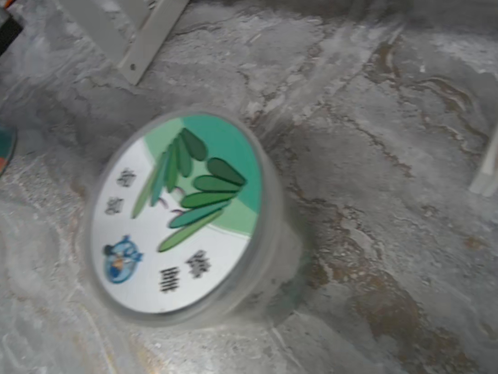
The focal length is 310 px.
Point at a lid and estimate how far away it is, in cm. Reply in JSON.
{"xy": [175, 205], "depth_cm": 11.8}
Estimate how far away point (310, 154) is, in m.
0.206
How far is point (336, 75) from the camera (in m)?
0.219
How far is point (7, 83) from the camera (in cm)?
36.4
